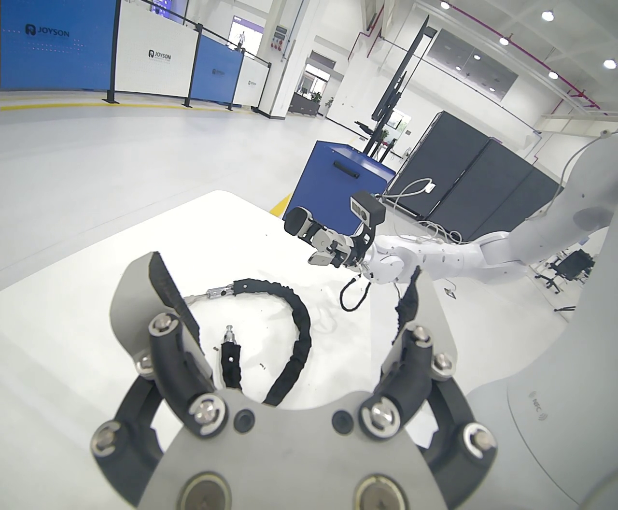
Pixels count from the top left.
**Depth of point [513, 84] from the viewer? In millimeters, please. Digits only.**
4552

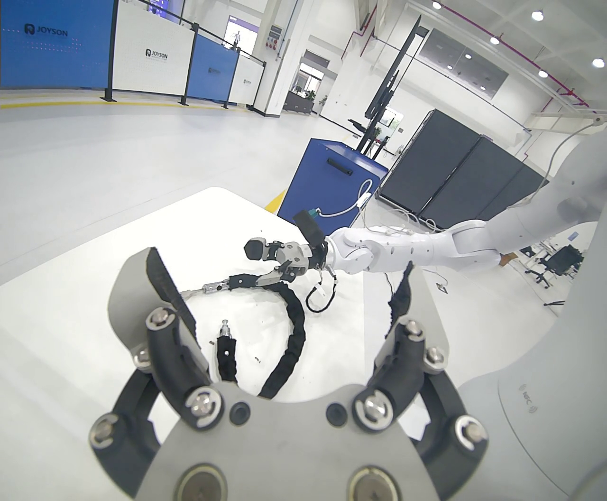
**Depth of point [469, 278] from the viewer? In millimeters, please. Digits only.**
3051

